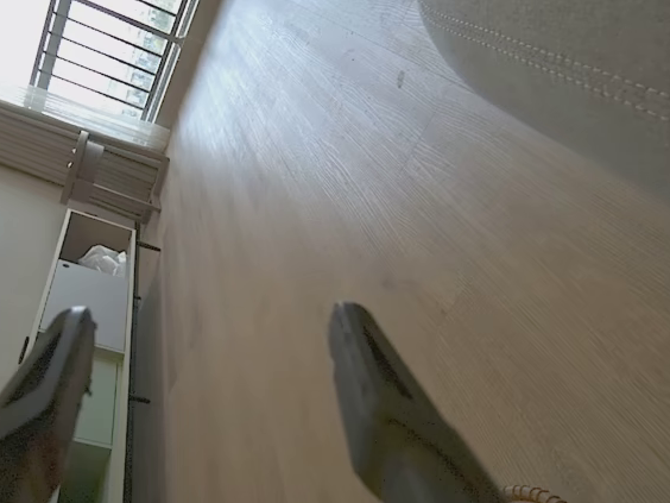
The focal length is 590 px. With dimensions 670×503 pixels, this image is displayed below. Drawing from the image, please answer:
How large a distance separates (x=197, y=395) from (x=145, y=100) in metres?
2.393

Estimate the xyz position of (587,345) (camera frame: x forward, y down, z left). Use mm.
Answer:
(659, 93, -246)

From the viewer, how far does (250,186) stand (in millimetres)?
1807

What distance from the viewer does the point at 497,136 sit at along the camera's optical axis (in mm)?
871

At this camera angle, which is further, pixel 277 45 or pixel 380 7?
pixel 277 45

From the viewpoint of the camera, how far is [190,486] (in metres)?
1.541

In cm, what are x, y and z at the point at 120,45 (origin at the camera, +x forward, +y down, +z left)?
(334.5, -124.1, 127.5)

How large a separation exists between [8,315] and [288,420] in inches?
67.61

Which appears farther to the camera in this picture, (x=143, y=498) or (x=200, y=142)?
(x=200, y=142)

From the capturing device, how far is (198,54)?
10.984 feet

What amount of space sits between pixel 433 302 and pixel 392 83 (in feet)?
1.588

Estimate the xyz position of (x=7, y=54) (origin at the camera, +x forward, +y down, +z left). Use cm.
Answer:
(320.1, -119.0, 194.8)

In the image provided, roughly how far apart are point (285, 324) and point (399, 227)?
1.361ft

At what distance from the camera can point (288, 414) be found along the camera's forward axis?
1189 millimetres

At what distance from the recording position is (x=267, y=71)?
197.8cm

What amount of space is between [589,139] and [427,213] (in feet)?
2.238

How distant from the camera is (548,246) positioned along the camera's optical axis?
0.743 meters

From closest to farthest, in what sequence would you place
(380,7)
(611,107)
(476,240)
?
(611,107), (476,240), (380,7)

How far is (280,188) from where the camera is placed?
1.566 metres

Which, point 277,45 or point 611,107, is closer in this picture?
point 611,107

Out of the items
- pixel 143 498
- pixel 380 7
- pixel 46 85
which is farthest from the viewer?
pixel 46 85

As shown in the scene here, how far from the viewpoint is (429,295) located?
0.901 metres

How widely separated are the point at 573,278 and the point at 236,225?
4.093 feet
